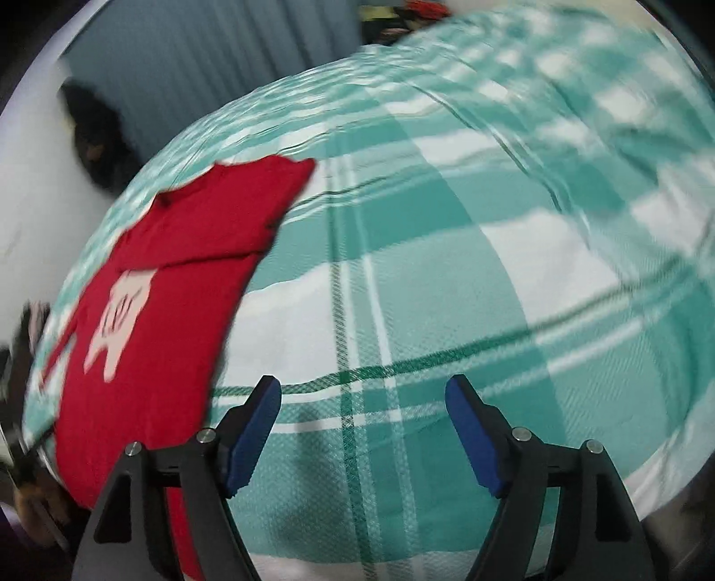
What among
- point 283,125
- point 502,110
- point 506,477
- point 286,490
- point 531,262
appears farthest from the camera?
point 283,125

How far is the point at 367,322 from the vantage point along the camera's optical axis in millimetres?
143

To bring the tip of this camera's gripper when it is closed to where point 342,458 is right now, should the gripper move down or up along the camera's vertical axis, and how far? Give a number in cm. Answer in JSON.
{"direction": "down", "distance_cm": 3.0}

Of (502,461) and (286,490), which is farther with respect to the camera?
(286,490)

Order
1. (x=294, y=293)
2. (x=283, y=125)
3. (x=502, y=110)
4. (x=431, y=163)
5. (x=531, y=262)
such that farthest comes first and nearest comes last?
(x=283, y=125), (x=502, y=110), (x=431, y=163), (x=294, y=293), (x=531, y=262)

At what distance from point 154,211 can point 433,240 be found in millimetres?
442

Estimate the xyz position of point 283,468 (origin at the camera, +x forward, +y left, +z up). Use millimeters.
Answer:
(109, 36, -75)

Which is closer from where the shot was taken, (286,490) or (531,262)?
(286,490)

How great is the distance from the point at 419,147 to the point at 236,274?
0.685 ft

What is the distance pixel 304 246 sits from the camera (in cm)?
19.3

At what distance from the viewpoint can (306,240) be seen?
0.643 ft

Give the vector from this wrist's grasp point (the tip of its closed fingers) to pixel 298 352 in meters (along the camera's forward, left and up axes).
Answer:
(0.013, 0.034, 0.012)

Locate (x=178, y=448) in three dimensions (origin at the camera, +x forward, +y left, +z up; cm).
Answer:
(6.4, 5.8, -4.5)

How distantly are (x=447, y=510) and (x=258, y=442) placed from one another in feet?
0.261

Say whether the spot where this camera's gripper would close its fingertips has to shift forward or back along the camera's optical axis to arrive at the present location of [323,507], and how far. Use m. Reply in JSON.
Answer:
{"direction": "back", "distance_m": 0.033}

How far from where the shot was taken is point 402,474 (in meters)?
0.098

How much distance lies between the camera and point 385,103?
352 millimetres

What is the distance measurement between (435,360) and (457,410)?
0.107ft

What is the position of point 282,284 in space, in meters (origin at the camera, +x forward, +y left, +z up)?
(0.176, 0.052, 0.015)

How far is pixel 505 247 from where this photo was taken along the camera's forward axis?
0.474 feet

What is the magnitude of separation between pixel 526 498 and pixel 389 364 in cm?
8.9

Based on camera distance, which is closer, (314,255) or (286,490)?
(286,490)

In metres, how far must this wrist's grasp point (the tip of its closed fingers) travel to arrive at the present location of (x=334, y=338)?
0.028

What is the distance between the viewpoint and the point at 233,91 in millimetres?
1551

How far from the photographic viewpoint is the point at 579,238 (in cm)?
13.2

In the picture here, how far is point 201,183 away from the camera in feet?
1.126

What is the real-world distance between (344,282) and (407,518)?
0.130 meters
